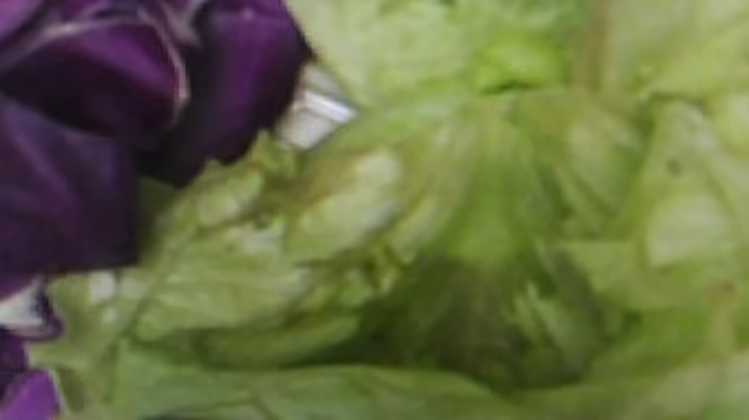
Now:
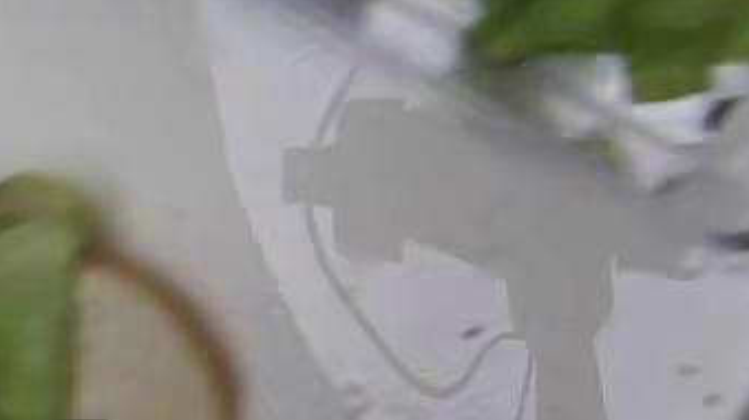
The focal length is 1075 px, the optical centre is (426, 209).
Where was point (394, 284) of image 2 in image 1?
out of view
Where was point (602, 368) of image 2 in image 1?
out of view
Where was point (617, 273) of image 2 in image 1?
out of view
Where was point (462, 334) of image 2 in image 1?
out of view
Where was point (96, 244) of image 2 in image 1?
out of view
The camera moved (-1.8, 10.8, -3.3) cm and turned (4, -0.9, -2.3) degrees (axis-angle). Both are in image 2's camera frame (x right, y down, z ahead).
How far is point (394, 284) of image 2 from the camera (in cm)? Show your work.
In image 1: out of view, so can't triangulate
Estimated depth ~ 20.9 cm
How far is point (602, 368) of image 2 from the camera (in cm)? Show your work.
In image 1: out of view, so can't triangulate
Estimated depth ~ 20.9 cm
